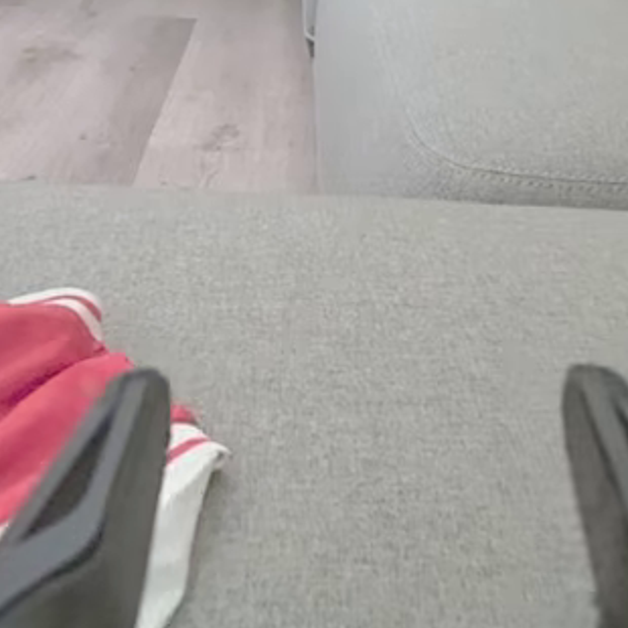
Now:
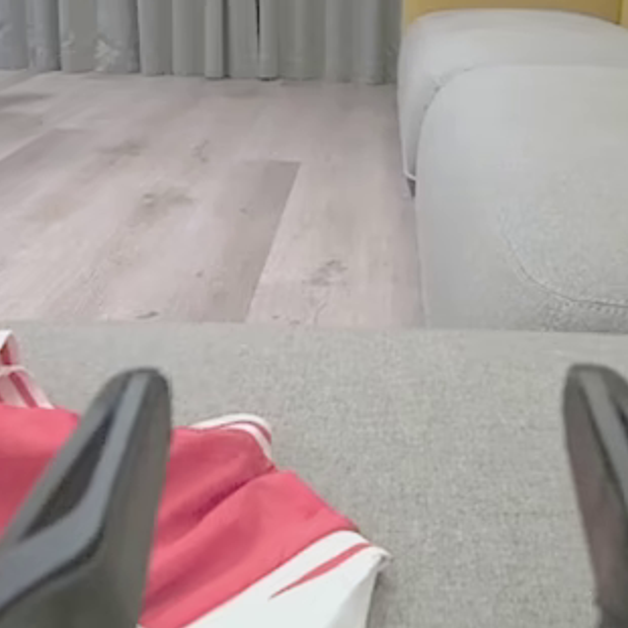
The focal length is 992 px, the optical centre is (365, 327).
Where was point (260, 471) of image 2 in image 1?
[85, 353]
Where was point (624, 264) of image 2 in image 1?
[521, 130]
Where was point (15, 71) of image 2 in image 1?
out of view
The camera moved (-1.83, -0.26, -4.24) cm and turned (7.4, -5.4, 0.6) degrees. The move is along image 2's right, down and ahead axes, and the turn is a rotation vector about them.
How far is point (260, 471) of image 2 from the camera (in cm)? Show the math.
In image 1: (85, 353)
Lens distortion: small
Corrected for the turn = (85, 353) rotated by (-7.4, 5.4, -0.6) degrees = (182, 483)
Shift in x = 182 - 260 = -78 px
Pixels from centre = 182 - 365 = -183 px
Depth = (focal length × move right - pixels from centre × move ahead) / shift = (992 × (-1.83) - (-183) × (-4.24)) / (-78) = (-1815.36 - 775.92) / (-78) = -2591.28 / (-78) = 33.2 cm
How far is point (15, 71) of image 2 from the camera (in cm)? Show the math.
In image 1: out of view, so can't triangulate
Estimated depth ≈ 366.7 cm
